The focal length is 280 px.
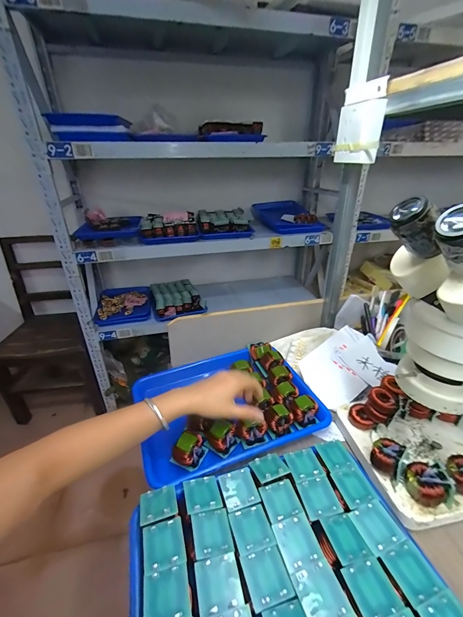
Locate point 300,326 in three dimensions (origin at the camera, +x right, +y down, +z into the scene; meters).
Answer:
(0.175, 0.045, 0.717)

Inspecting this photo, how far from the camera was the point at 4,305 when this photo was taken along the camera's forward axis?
63.50 inches

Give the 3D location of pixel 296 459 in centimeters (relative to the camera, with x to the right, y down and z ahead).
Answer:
(9.6, 22.4, 41.7)

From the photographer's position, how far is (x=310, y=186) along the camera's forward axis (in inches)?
62.47

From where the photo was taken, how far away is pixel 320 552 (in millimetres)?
316

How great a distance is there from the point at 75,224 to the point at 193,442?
4.766 feet

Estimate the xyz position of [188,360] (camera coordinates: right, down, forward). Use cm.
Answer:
(-10.6, 12.7, 68.7)

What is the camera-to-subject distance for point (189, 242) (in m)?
1.243

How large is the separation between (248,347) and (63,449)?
0.420 metres

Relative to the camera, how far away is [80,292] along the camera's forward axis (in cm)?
121.3

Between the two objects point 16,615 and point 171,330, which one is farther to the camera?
point 16,615

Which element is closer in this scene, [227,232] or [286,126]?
[227,232]

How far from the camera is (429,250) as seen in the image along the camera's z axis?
0.289m

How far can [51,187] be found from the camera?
41.14 inches

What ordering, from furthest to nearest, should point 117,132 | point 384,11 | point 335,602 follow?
point 117,132 → point 384,11 → point 335,602

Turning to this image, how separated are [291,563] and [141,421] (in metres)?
0.246

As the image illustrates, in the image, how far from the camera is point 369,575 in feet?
0.982

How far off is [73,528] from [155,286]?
3.543 feet

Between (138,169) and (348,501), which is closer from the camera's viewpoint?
(348,501)

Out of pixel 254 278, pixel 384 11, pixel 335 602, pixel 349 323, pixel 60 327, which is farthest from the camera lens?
pixel 254 278

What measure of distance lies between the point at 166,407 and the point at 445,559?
40.4cm

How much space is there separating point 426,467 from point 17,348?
5.357 ft

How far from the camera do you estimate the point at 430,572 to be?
0.980 feet
